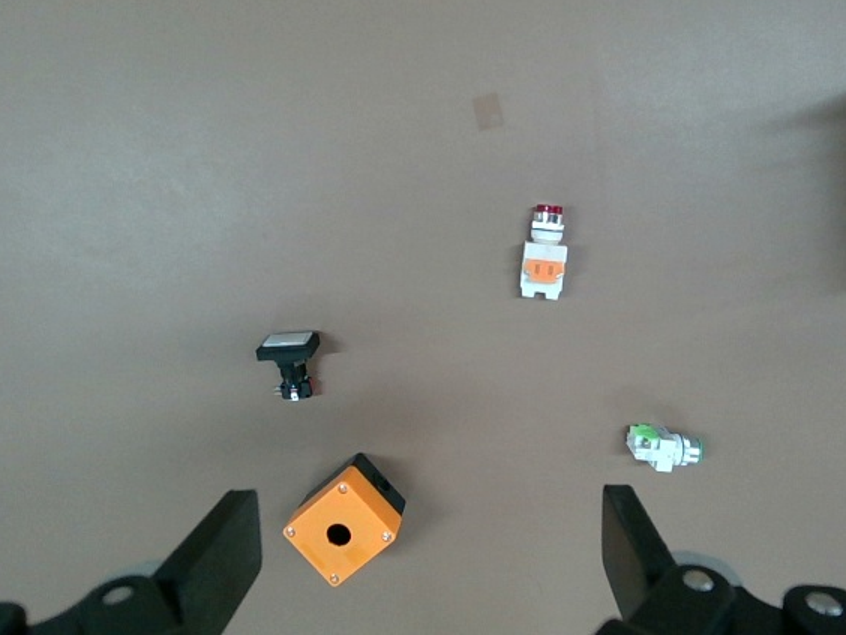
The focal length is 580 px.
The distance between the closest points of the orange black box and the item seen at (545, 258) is 0.21 meters.
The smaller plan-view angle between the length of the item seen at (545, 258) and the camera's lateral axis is 83 deg.
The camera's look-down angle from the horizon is 76 deg.
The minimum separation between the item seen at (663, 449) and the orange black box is 0.21 meters.
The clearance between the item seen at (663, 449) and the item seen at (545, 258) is 0.14 meters.
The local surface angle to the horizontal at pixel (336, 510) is 5 deg.
